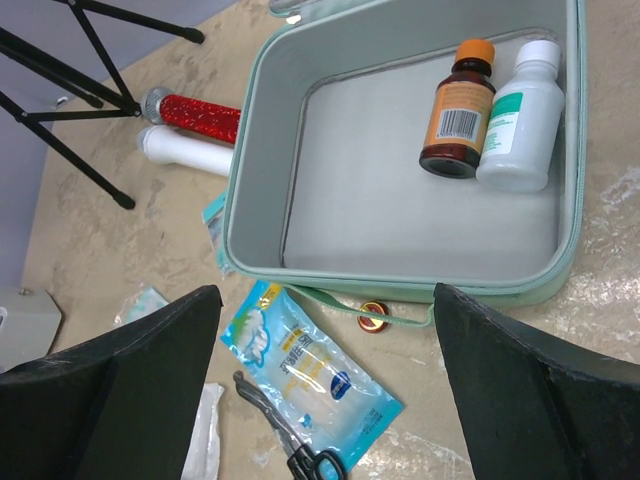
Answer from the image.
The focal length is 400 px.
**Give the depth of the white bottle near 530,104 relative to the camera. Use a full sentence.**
From the lens, the white bottle near 530,104 is about 253 mm away.

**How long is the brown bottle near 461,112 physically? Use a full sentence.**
The object referred to as the brown bottle near 461,112 is roughly 105 mm long.

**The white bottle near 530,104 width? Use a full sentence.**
From the image, the width of the white bottle near 530,104 is estimated at 42 mm.

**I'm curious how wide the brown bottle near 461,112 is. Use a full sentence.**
For the brown bottle near 461,112, the width is 40 mm.

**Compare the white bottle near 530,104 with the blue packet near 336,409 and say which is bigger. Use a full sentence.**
Of the white bottle near 530,104 and the blue packet near 336,409, the one you would call bigger is the blue packet.

